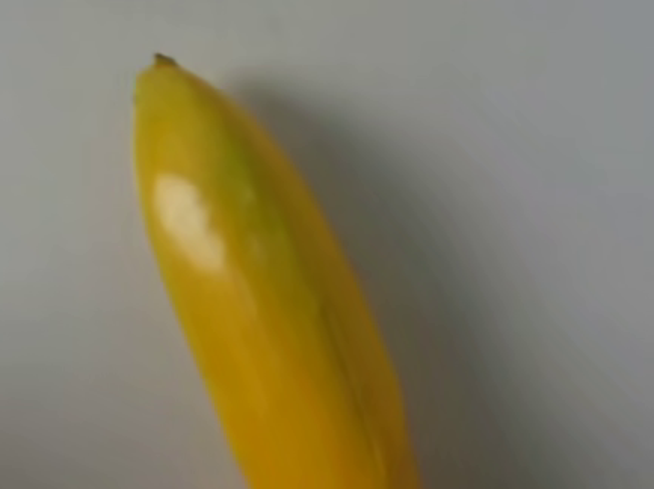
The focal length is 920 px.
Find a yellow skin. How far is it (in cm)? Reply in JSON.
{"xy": [271, 308], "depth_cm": 16.4}
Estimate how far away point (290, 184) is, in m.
0.171
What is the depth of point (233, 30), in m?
0.197
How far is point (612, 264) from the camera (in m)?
0.209
